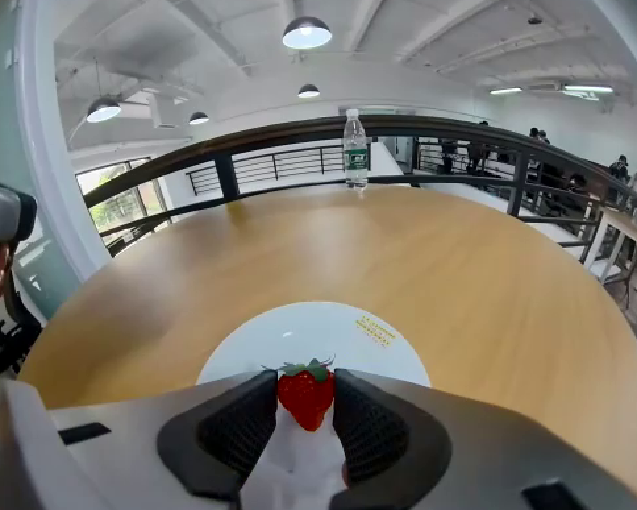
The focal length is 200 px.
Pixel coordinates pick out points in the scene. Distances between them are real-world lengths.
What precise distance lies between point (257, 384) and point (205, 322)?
124 mm

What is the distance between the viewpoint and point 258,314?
0.18 m

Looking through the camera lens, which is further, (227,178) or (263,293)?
(227,178)

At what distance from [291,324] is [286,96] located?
19.290 ft

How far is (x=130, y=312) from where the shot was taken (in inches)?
7.70

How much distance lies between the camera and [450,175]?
73.5cm

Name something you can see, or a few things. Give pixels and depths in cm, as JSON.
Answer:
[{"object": "red strawberry", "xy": [305, 393], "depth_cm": 9.6}]

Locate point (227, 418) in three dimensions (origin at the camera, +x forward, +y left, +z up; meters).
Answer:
(0.055, 0.033, -0.060)

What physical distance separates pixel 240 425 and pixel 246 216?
47.0cm

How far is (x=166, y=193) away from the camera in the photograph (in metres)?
4.57

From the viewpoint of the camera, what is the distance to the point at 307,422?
3.65 inches

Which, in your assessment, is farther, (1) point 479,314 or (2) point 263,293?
(2) point 263,293

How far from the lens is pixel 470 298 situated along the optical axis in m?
0.17

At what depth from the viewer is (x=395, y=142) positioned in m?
5.49

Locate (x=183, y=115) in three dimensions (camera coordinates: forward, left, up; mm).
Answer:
(4102, 3515, 3808)

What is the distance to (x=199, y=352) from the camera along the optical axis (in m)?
0.15

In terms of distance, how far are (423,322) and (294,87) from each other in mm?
5939

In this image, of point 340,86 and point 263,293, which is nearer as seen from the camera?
point 263,293
